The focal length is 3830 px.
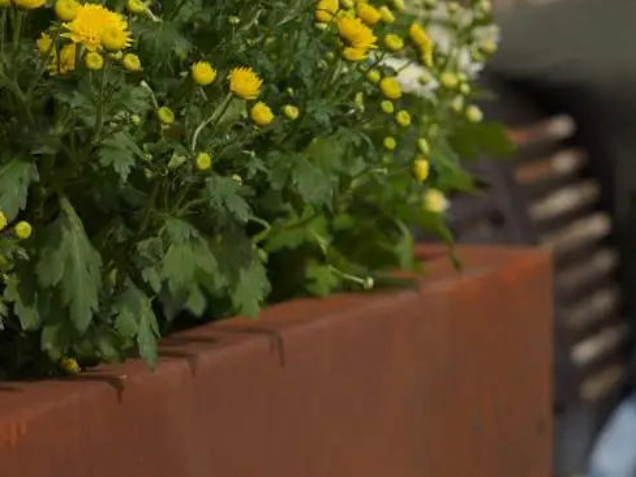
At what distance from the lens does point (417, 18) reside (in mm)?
4146

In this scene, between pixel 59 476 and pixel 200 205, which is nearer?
pixel 59 476

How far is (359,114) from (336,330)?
0.63 feet

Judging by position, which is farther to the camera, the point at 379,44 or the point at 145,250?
the point at 379,44

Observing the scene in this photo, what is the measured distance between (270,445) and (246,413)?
8cm

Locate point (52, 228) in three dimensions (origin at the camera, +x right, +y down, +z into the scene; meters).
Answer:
(-0.19, -0.01, 2.72)

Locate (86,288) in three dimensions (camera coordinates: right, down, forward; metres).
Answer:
(-0.16, 0.04, 2.67)

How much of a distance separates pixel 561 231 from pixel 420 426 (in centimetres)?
359

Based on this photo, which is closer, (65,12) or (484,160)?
(65,12)

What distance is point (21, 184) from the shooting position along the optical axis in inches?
106

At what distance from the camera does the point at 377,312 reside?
138 inches

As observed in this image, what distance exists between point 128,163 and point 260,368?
428 mm

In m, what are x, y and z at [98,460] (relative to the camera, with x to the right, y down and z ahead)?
(-0.15, 0.15, 2.61)

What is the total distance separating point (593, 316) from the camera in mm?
7268

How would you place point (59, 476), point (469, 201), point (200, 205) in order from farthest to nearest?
point (469, 201)
point (200, 205)
point (59, 476)

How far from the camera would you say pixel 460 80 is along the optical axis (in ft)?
13.4

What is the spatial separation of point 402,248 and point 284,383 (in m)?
0.72

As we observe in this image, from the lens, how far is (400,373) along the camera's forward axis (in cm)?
359

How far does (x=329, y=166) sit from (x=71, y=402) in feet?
2.34

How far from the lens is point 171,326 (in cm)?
350

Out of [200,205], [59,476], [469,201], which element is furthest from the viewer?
[469,201]

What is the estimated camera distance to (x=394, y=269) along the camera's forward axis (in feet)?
13.0

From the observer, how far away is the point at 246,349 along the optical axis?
303 cm
